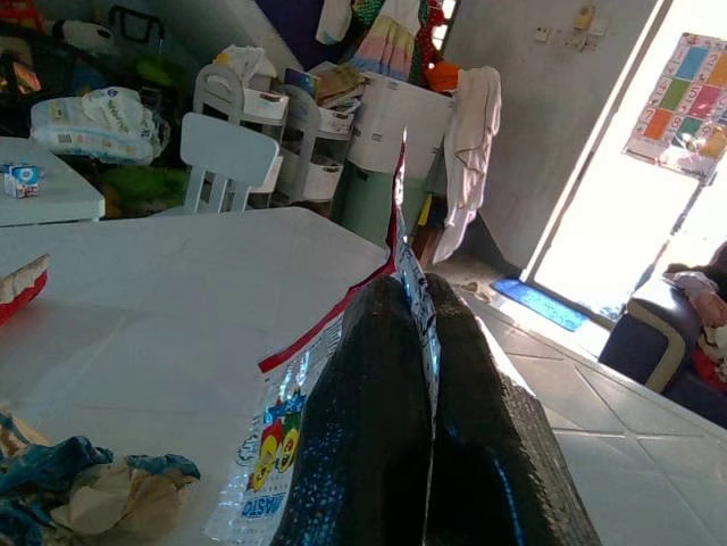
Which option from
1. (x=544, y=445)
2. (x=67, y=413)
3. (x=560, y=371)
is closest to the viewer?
(x=544, y=445)

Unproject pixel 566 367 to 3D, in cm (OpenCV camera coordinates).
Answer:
(23.3, 11.8, 52.8)

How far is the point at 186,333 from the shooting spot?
367mm

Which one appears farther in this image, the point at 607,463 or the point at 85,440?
the point at 607,463

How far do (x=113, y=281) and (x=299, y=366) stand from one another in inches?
12.48

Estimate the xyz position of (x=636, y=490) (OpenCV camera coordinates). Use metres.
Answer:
(0.217, 0.179, 0.365)

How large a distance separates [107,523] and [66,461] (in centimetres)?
2.8

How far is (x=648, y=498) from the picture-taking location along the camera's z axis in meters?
0.361

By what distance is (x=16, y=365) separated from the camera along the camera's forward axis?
0.929 feet

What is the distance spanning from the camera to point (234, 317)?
408 millimetres

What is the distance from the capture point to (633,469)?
1.275ft

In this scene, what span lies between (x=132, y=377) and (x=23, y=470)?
0.490 ft

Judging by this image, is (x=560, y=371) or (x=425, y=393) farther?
(x=560, y=371)

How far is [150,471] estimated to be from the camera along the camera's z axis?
0.185 m

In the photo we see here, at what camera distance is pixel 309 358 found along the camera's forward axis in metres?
0.147

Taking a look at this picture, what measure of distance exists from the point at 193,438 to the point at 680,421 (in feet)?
1.628

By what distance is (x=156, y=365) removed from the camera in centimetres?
32.2
